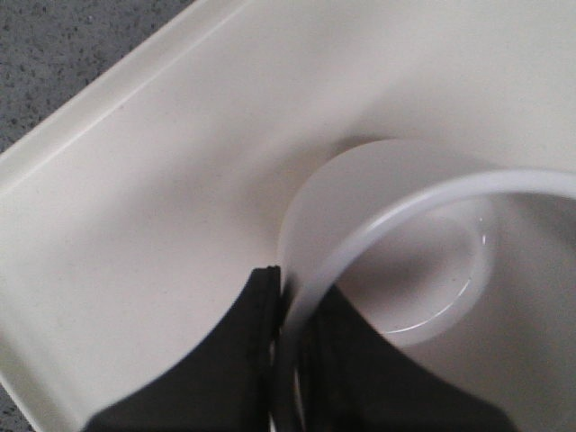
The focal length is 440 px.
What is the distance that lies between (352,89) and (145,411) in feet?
0.523

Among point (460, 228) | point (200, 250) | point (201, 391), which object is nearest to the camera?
point (201, 391)

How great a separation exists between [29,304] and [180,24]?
0.136 meters

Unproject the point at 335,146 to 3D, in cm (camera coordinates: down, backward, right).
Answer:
(-2.2, -19.1, 2.0)

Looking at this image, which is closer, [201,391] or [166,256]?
[201,391]

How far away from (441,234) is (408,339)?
4.5 cm

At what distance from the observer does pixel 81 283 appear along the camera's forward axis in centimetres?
19.2

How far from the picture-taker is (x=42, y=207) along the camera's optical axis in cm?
19.3

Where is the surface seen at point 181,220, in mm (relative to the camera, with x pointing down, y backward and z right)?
(10, -192, -47)

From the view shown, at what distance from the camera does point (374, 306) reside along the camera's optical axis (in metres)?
0.181

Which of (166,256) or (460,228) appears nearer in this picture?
(460,228)

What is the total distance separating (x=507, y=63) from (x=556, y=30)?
0.082 ft

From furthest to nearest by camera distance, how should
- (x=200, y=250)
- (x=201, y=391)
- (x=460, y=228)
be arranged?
(x=200, y=250)
(x=460, y=228)
(x=201, y=391)

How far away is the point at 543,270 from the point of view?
14.6 centimetres

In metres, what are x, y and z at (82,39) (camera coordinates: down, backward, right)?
(-0.069, -0.197, -0.091)

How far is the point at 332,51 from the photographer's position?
192mm

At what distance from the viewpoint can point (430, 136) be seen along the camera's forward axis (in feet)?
0.621

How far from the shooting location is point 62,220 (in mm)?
193

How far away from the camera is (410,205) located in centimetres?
8.4

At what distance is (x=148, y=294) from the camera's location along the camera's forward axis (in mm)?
192

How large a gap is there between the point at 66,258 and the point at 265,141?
10.0cm

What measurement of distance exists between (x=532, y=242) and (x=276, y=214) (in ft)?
0.317

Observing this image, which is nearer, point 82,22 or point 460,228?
point 460,228
